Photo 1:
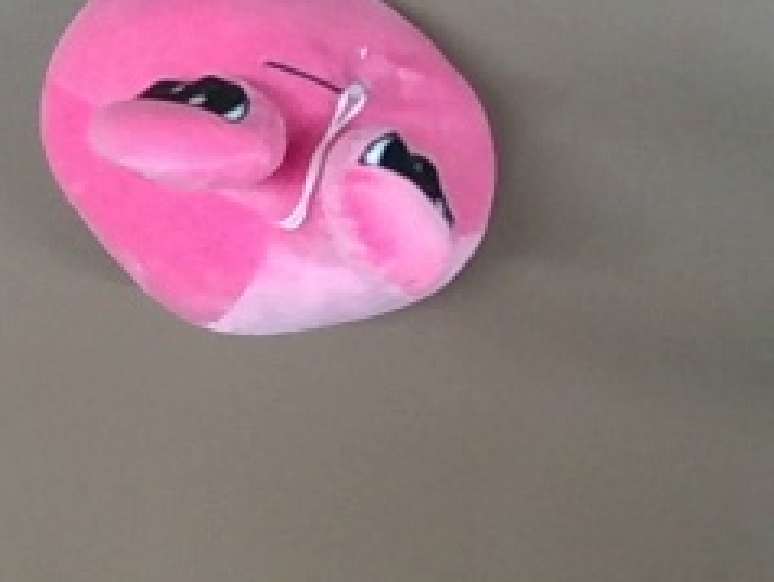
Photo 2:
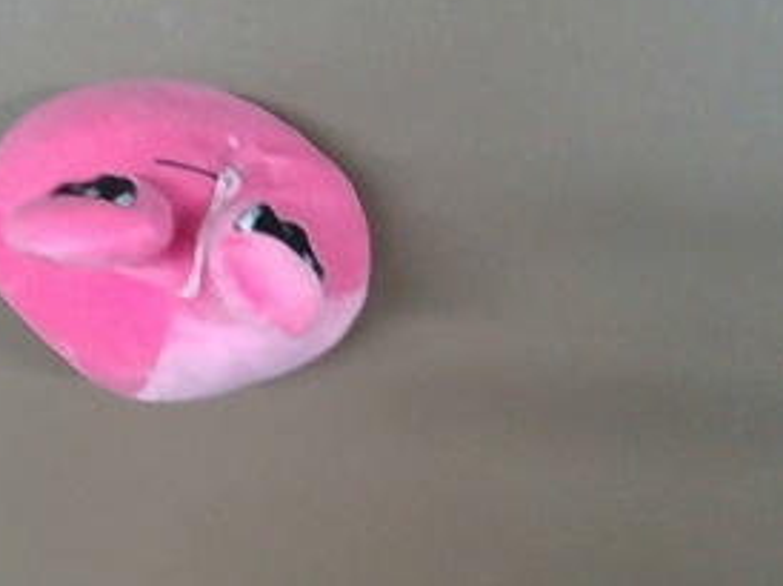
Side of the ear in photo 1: left.
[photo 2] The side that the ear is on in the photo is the left.
